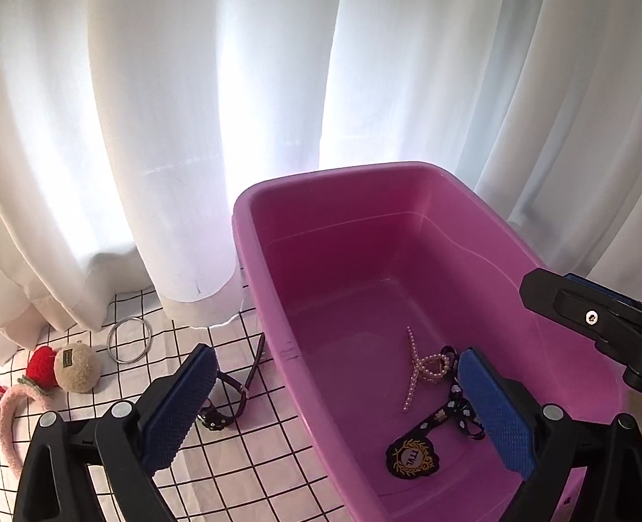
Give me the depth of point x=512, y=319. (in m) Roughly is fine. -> 0.27
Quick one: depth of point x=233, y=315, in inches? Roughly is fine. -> 15
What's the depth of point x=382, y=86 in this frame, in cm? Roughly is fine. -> 29
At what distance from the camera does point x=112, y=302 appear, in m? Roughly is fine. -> 0.38
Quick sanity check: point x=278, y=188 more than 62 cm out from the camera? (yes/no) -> No.
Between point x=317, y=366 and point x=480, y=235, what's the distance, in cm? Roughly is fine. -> 24
